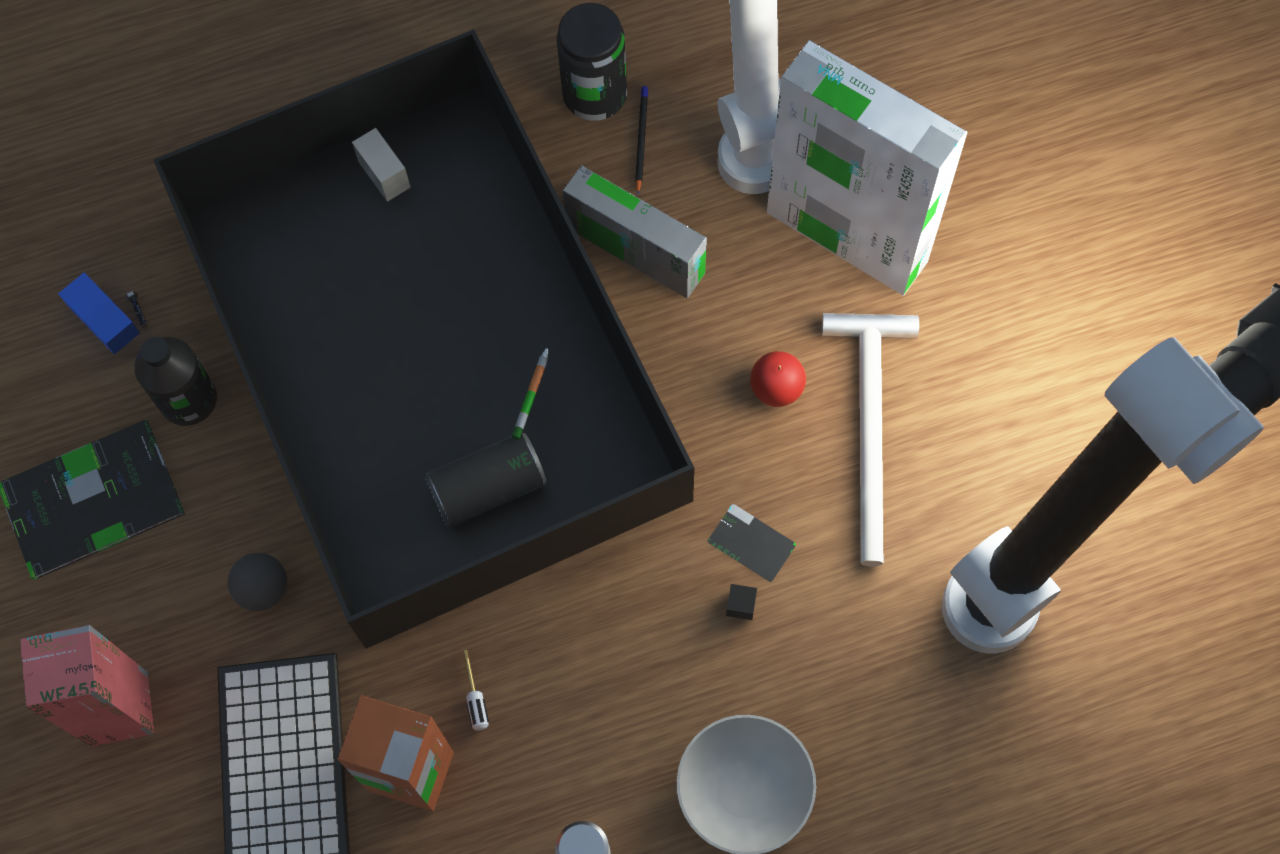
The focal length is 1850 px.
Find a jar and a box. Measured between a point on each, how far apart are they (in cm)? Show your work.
Jar: at (592, 61), depth ~ 212.9 cm
Box: at (635, 231), depth ~ 209.7 cm
Offset across the image ~ 20.5 cm
Depth offset = 212.9 - 209.7 = 3.2 cm
Straight-line distance = sqrt(offset across the image**2 + depth offset**2) = sqrt(20.5**2 + 3.2**2) = 20.7 cm
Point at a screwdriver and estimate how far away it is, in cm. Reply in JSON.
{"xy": [475, 702], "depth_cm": 199.6}
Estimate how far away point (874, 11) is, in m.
2.304
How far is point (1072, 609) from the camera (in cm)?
203.9
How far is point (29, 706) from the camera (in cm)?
180.3
